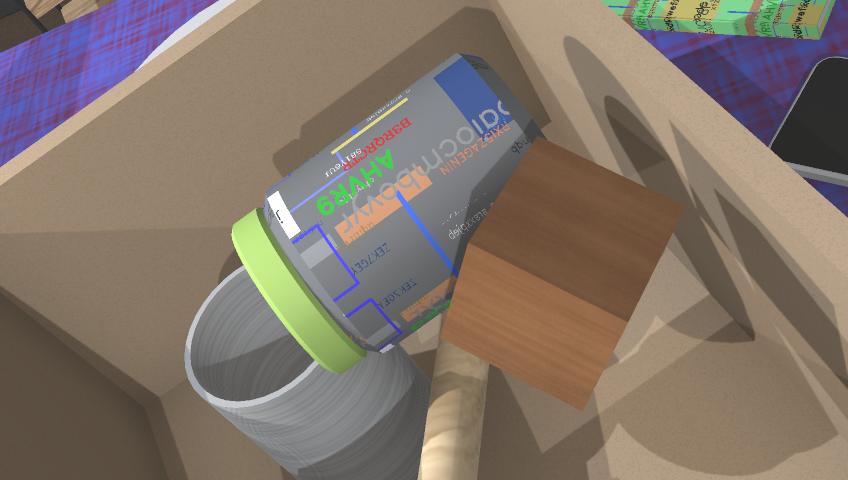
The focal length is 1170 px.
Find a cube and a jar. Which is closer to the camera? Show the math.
Cube: at (558, 271), depth ≈ 34.9 cm
Jar: at (386, 213), depth ≈ 41.3 cm
Depths: 34.9 < 41.3
Answer: cube
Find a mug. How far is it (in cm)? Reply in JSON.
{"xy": [314, 408], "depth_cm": 48.7}
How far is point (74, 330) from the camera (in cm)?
59.7
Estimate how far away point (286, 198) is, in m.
0.428
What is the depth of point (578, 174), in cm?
37.5
